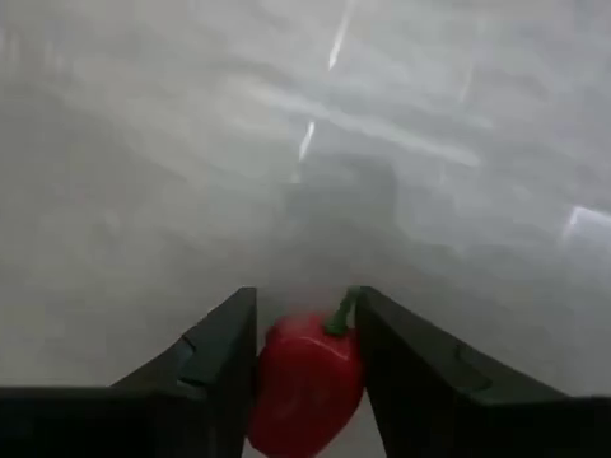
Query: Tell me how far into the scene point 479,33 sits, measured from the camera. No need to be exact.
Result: 4 inches.
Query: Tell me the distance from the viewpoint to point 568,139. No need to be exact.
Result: 4 inches.
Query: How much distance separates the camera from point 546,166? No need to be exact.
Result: 4 inches.
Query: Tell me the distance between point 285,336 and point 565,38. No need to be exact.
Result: 4 inches.
